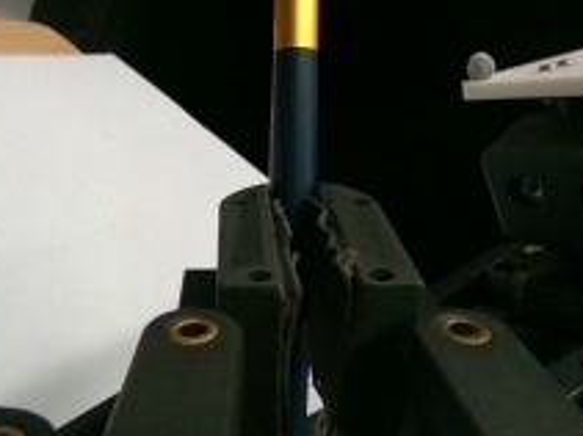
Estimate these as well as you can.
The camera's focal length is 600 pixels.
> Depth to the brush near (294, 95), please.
10.5 cm
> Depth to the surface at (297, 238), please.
10.5 cm
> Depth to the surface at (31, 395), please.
24.8 cm
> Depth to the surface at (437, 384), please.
6.7 cm
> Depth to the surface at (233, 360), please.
6.7 cm
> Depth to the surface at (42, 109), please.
43.6 cm
